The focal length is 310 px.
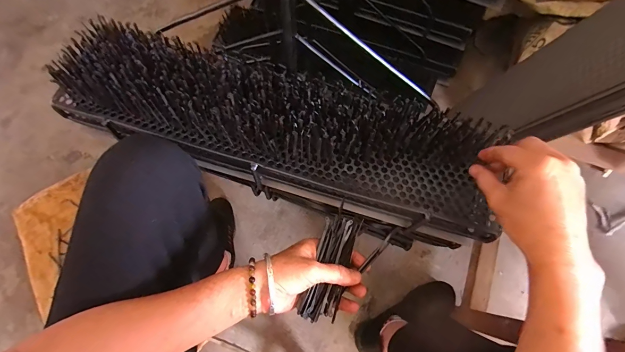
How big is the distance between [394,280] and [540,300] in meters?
0.53

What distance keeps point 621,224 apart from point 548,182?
0.80 meters

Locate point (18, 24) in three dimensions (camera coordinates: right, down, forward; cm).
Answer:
(-99.0, -50.9, 104.7)

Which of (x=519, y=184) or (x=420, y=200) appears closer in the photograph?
(x=519, y=184)

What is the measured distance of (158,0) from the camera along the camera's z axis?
103.3 centimetres

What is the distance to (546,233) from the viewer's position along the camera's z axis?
0.831 ft

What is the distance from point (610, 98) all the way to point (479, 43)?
0.67 metres

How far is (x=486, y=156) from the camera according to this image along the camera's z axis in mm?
330

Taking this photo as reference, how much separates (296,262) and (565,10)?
0.84 metres

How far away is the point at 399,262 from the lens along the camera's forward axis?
30.37 inches

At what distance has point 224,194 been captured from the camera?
86.0 centimetres

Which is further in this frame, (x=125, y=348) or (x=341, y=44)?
(x=341, y=44)

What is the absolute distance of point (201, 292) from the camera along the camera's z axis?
31.5 cm

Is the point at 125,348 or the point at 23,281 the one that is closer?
the point at 125,348

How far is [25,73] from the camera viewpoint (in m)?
1.03

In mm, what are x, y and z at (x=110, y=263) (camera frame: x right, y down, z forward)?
(-226, 98, 347)

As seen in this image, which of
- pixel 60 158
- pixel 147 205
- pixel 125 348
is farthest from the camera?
pixel 60 158

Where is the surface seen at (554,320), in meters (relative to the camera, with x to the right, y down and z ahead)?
(0.184, 0.109, 0.236)

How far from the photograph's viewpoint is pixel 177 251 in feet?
1.22

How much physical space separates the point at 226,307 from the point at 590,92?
1.636 ft

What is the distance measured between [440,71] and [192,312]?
2.653ft

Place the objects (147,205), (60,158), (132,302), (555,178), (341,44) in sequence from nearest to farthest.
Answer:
1. (555,178)
2. (132,302)
3. (147,205)
4. (341,44)
5. (60,158)

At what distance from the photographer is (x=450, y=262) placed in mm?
773
